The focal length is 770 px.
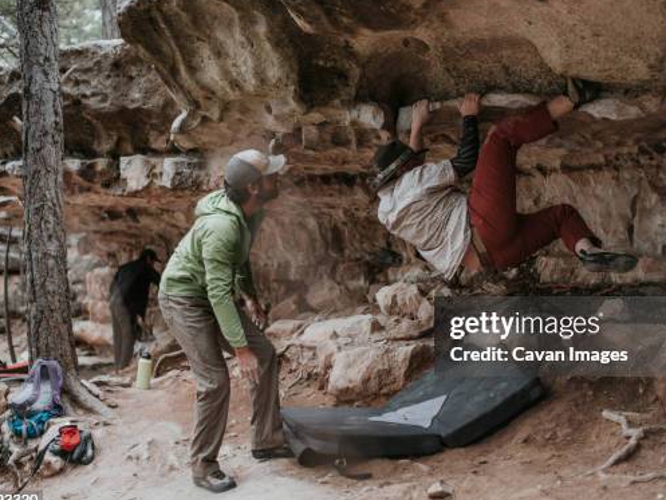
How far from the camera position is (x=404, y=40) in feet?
18.0

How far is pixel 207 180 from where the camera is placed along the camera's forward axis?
25.5 ft

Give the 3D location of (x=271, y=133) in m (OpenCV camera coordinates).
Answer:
(-0.55, -1.04, 6.96)

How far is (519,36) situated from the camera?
5.09 metres

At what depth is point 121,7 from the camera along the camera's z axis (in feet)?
19.7

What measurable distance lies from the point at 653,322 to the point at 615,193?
4.35 ft

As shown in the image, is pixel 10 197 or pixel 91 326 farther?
pixel 91 326

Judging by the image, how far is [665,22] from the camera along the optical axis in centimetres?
443

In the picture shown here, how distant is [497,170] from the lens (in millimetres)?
4993

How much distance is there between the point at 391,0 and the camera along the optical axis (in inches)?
180

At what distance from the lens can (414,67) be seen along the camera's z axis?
583 centimetres

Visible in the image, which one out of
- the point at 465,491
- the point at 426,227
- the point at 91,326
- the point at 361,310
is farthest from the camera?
the point at 91,326

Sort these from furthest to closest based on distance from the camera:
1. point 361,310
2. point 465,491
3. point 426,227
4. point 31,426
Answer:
point 361,310 → point 31,426 → point 426,227 → point 465,491

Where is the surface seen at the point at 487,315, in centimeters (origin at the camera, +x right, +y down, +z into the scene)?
(121, 52, 606)

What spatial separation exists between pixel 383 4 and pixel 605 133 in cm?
215

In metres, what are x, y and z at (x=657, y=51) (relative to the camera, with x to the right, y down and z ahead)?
(1.96, -1.20, 4.61)

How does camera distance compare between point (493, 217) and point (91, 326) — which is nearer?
point (493, 217)

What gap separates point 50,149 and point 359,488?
13.3ft

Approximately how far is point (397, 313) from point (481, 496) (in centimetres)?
306

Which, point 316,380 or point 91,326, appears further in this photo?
point 91,326

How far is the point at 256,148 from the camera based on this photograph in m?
7.13

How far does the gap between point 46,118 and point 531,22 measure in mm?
4196

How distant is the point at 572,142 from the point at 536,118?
105 cm
